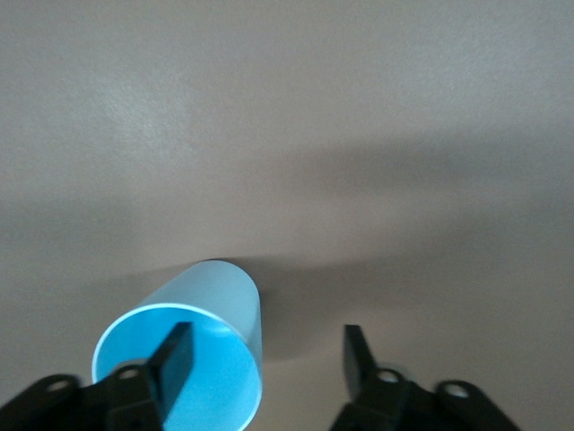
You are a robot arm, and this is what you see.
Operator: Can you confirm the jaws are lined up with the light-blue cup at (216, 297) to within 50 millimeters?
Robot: Yes
